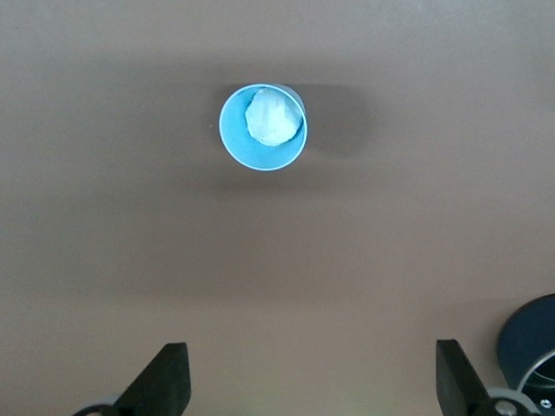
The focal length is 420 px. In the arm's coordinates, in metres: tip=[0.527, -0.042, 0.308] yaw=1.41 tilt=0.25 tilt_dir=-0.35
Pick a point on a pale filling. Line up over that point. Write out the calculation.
Pale filling: pixel (263, 128)
Where the gripper would land: (342, 146)
Offset right in the picture ≈ -0.079 m
Offset up in the picture ≈ 0.024 m
Picture right, in the arm's axes = (cos(yaw), sin(yaw)) = (cos(1.41), sin(1.41)) = (0.160, 0.987)
Picture up, in the arm's axes = (-sin(yaw), cos(yaw)) = (-0.987, 0.160)
Move = offset right × picture right + offset up × picture up = -0.079 × (0.160, 0.987) + 0.024 × (-0.987, 0.160) = (-0.036, -0.074) m
Target = tip + move = (0.527, -0.042) + (-0.036, -0.074) = (0.491, -0.116) m
Length of the move = √((-0.036)² + (-0.074)²) = 0.082 m
Already lined up (within 0.02 m)? 0.082 ≥ 0.02, so no
